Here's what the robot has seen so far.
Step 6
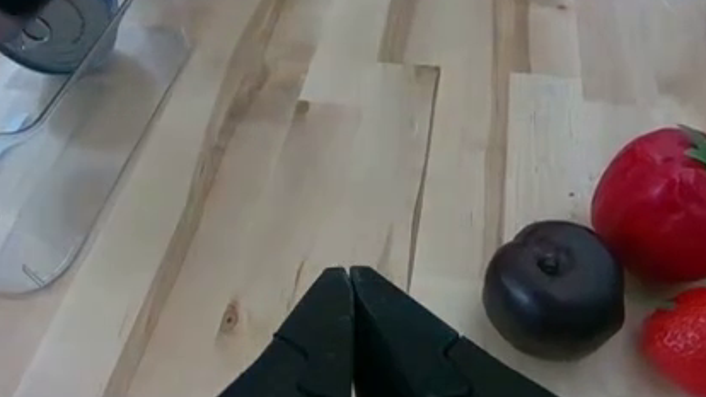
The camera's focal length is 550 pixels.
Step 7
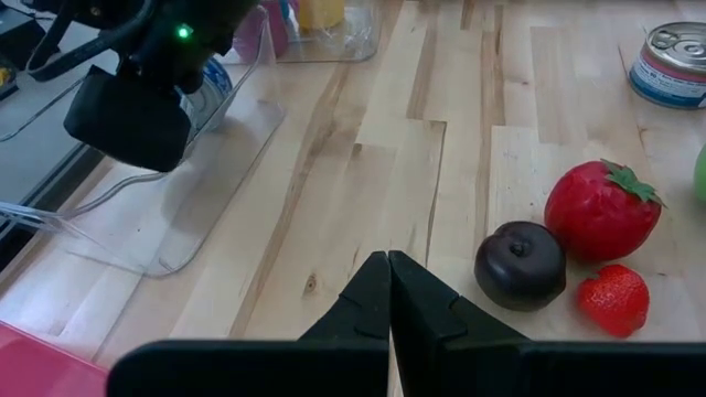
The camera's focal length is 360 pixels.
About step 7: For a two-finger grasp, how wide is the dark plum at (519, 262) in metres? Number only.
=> 0.057
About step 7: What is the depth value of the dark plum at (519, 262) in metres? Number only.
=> 0.220
